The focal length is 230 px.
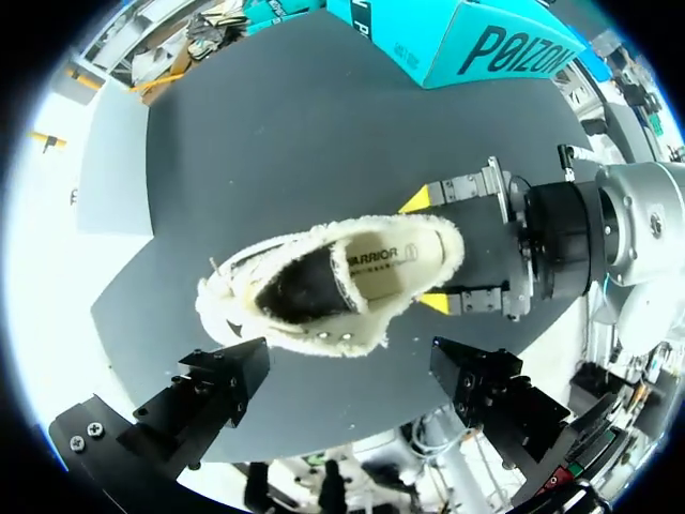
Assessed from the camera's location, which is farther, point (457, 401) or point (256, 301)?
point (256, 301)

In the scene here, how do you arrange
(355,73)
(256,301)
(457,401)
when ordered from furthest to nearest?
(355,73)
(256,301)
(457,401)

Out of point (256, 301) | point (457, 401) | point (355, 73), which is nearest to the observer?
point (457, 401)

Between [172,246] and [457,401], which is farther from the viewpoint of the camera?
[172,246]

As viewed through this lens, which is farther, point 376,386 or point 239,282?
point 376,386

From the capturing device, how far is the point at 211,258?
0.230 metres

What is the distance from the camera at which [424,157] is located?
0.228m

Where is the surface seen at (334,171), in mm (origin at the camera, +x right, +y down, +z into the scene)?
(-15, -98, 228)

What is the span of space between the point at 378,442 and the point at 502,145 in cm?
105.2

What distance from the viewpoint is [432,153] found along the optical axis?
8.95 inches

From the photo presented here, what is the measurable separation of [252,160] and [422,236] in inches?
8.08

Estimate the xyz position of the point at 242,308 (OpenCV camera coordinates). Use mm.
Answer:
(-81, 35, 157)

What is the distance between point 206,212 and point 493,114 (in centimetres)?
41.3

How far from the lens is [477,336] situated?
238 millimetres

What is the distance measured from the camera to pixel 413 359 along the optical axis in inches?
9.37

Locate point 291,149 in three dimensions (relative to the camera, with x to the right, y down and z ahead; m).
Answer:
(-0.064, -0.128, 0.226)

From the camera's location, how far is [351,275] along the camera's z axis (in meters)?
0.212

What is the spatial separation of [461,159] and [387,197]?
0.362 feet

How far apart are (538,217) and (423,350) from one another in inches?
7.35

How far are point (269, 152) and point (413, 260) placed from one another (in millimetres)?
197

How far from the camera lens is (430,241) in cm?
20.4

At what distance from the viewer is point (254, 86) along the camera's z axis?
0.220m

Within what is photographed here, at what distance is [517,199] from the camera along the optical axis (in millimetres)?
136
